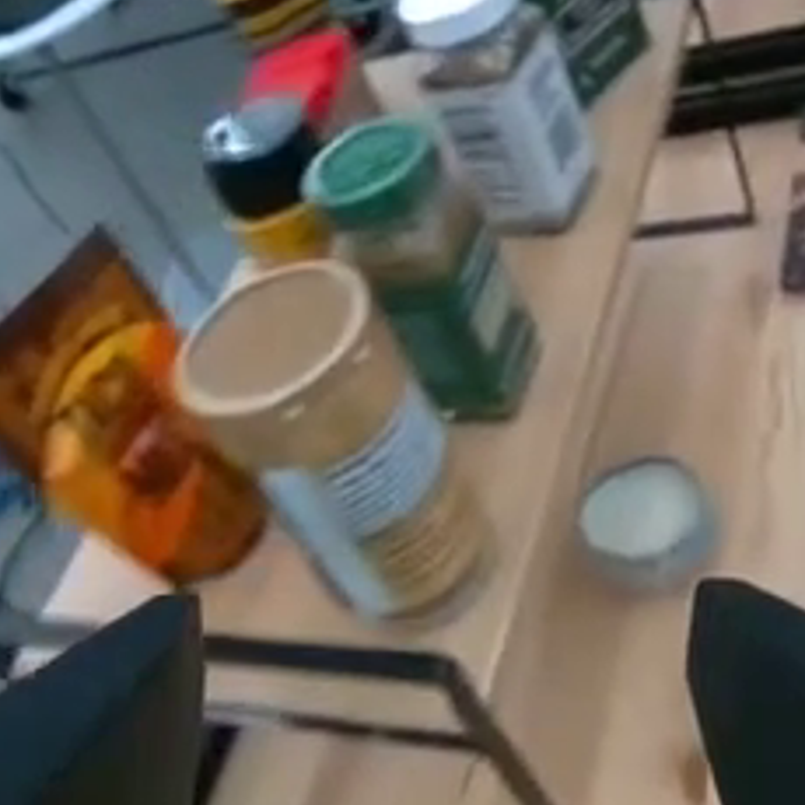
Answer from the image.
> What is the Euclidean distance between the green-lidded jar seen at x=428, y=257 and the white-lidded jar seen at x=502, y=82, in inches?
4.0 inches
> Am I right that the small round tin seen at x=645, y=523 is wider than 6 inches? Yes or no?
no
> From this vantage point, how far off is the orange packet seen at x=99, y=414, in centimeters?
38.2 centimeters
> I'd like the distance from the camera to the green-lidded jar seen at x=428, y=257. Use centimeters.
35.8 centimeters
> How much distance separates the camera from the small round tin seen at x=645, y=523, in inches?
19.5 inches
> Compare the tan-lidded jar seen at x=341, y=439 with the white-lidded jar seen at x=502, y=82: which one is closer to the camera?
the tan-lidded jar
